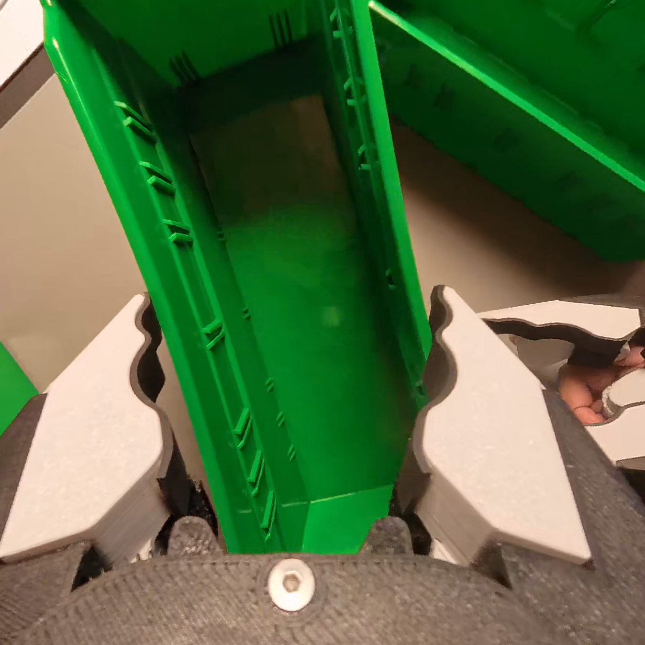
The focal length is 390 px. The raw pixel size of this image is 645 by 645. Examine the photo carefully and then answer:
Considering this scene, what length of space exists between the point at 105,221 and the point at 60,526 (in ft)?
1.023

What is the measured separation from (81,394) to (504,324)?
0.250m

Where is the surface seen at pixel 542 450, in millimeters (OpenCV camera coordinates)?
(41, 24, 76)

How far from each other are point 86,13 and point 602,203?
289 mm

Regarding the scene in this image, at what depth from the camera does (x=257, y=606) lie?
4.8 centimetres

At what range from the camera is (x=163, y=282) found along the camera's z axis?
0.420 ft

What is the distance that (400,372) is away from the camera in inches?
8.65

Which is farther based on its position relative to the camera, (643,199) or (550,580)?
(643,199)

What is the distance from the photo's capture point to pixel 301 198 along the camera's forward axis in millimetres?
208

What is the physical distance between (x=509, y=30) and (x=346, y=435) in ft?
1.006

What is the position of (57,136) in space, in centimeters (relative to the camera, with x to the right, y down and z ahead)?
(-22.3, -15.6, 30.5)

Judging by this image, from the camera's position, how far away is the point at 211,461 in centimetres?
13.4

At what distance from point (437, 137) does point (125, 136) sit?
24.2cm

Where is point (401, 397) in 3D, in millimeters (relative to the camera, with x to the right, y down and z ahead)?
(43, 43, 223)

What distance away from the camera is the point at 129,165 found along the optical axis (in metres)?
0.129

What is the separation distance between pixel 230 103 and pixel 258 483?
7.48 inches

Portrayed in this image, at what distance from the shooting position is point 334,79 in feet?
0.550

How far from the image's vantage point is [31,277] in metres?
0.308

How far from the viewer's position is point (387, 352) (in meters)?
0.218
